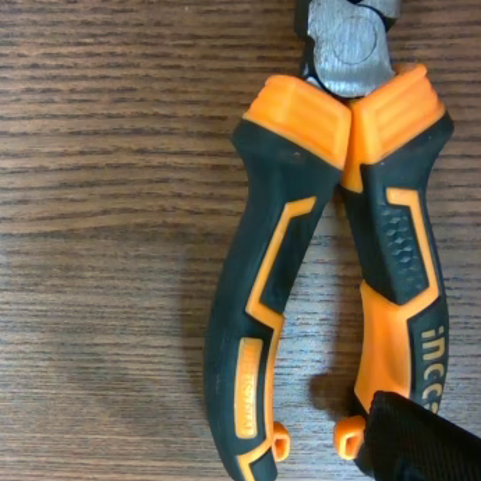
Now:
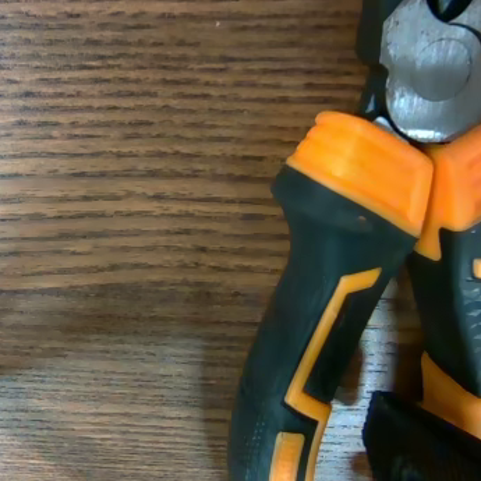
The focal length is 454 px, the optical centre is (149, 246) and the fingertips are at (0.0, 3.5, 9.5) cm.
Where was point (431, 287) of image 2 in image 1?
[359, 218]
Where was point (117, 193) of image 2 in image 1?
[108, 148]
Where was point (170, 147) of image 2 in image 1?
[151, 109]
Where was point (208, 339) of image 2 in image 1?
[185, 275]
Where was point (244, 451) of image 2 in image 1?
[215, 359]
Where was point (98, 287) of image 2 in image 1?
[92, 230]
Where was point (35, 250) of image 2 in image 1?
[39, 198]
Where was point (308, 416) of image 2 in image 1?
[265, 323]
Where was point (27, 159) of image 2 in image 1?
[33, 120]
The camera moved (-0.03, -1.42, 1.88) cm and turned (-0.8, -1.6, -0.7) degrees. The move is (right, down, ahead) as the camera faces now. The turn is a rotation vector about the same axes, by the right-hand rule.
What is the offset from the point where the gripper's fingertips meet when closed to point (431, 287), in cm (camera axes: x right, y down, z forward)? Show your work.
Same point in image 1: (359, 218)
Lens distortion: small
Without the rotation = (359, 218) rotated by (0.8, 1.6, 0.7) degrees = (375, 214)
Shift in y = 214 - 287 = -73 px
Pixels from centre = 214 - 246 = -32 px
Depth = (focal length * move down - pixels from centre * move ahead) / shift = (454 * (-1.42) - (-32) * 1.88) / (-73) = (-644.68 - (-60.16)) / (-73) = -584.52 / (-73) = 8.0 cm
Right of the camera = (x - centre x) * depth / focal length = (431 - 149) * 8.0 / 454 = 5.0 cm
Down from the camera = (y - centre y) * depth / focal length = (287 - 246) * 8.0 / 454 = 0.7 cm
From the fingertips = (right, down, depth) - fingertips = (5.0, 0.7, 8.0) - (0.0, 3.5, 9.5) = (5.0, -2.8, -1.5) cm
Between the fingers? no
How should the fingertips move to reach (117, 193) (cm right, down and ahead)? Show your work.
Same point in image 1: (108, 148)
Lens distortion: small
Without the rotation = (108, 148) rotated by (0.8, 1.6, 0.7) degrees = (122, 141)
Shift in y = 141 - 193 = -52 px
Pixels from centre = 141 - 246 = -105 px
Depth = (focal length * move down - pixels from centre * move ahead) / shift = (454 * (-1.42) - (-105) * 1.88) / (-52) = (-644.68 - (-197.4)) / (-52) = -447.28 / (-52) = 8.6 cm
Right of the camera = (x - centre x) * depth / focal length = (117 - 149) * 8.6 / 454 = -0.6 cm
Down from the camera = (y - centre y) * depth / focal length = (193 - 246) * 8.6 / 454 = -1.0 cm
From the fingertips = (right, down, depth) - fingertips = (-0.6, -1.0, 8.6) - (0.0, 3.5, 9.5) = (-0.6, -4.5, -0.9) cm
Between the fingers? no
